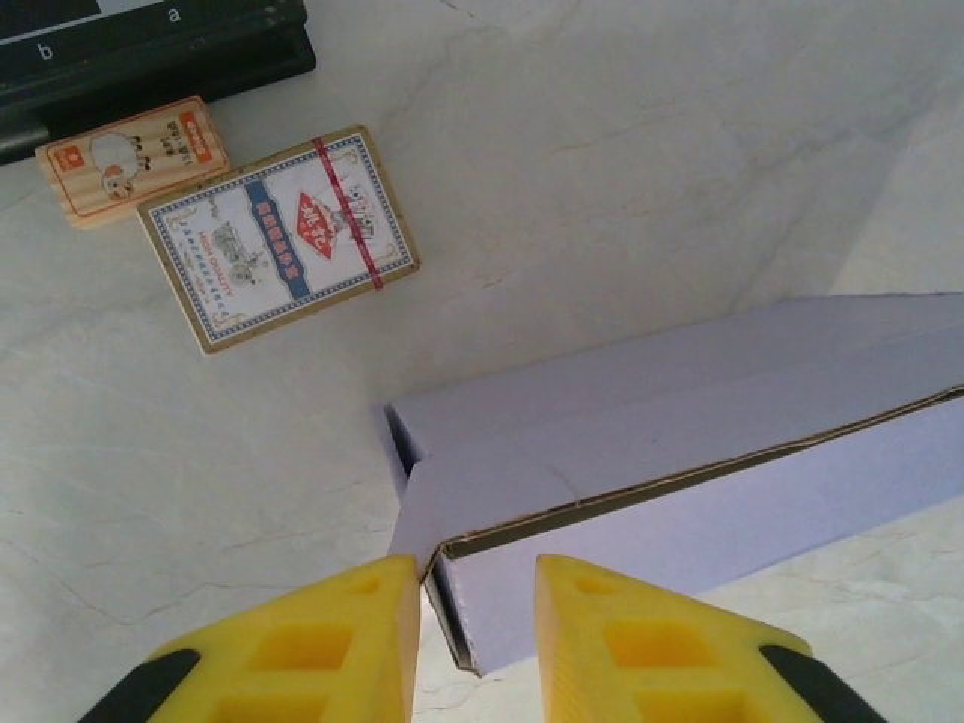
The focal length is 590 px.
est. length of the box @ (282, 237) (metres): 0.087
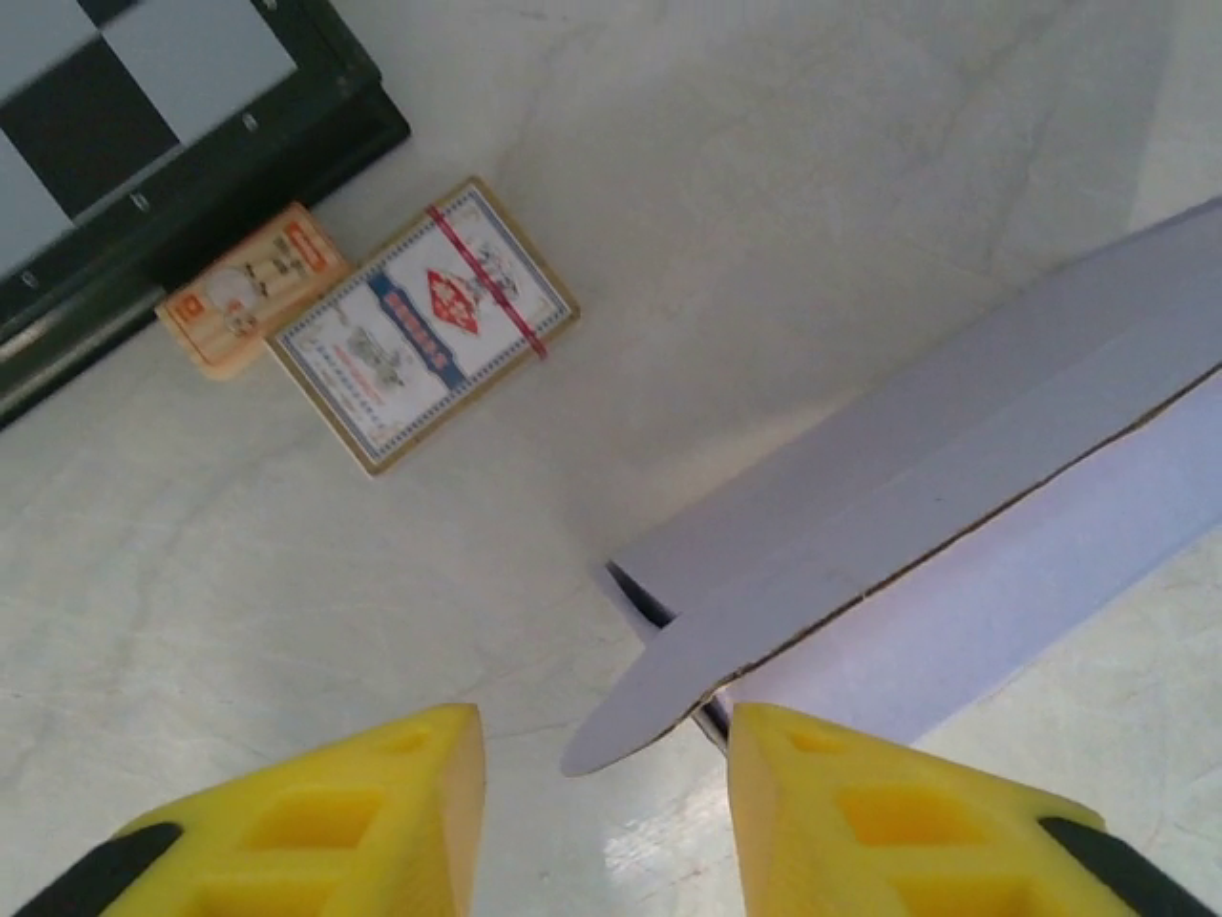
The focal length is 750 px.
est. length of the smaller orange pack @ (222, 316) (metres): 0.059
